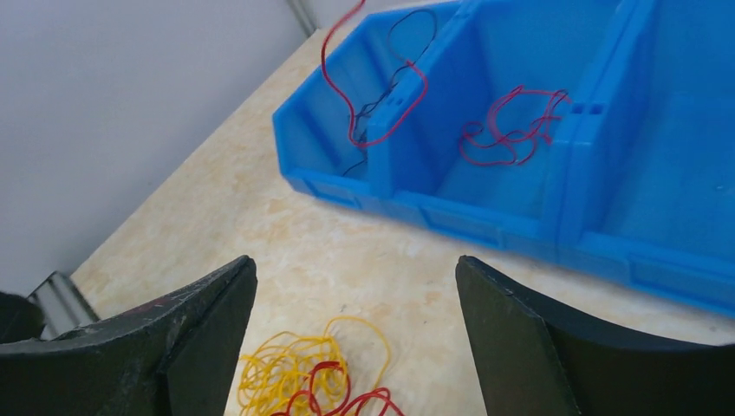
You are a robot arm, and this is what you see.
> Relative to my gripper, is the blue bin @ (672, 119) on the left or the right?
Right, I think.
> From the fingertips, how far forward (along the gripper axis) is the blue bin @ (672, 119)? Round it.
Something like 8 inches.
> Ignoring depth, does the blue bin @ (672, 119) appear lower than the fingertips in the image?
No.
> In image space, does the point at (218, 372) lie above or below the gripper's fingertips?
In the frame, the point at (218, 372) is below the gripper's fingertips.
